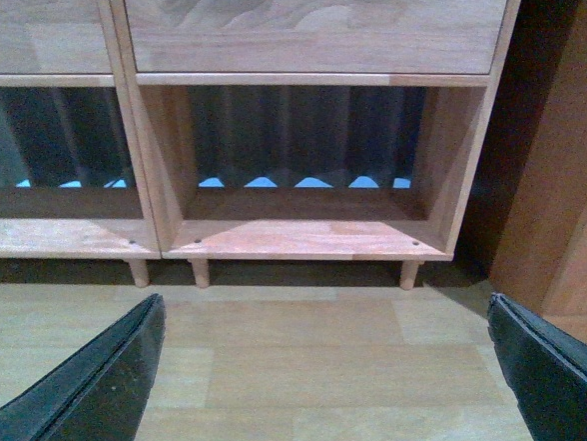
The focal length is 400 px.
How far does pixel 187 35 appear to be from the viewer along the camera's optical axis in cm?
58.2

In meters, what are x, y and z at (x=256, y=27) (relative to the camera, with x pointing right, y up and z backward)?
(-0.054, 0.279, -0.572)

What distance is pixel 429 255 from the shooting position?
833 mm

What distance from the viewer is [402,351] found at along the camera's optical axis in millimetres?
742

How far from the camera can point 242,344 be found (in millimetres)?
753

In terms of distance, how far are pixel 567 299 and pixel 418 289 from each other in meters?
0.266

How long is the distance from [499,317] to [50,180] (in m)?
1.186

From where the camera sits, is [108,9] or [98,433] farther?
[108,9]

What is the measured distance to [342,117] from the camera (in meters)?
0.972

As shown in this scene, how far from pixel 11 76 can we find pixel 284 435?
69.9cm

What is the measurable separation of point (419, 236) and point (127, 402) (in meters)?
0.852

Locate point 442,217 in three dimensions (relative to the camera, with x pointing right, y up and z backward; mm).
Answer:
(317, 6, -844)

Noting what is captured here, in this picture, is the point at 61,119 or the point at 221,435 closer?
the point at 221,435

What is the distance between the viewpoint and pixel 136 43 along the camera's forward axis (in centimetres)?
59.0

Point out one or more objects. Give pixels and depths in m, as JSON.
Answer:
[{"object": "darker reddish cabinet", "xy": [561, 175], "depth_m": 0.656}]

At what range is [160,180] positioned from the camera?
77.5cm

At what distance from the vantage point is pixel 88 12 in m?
0.564

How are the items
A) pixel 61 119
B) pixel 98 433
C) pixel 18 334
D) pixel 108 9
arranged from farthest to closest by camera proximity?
pixel 61 119
pixel 18 334
pixel 108 9
pixel 98 433
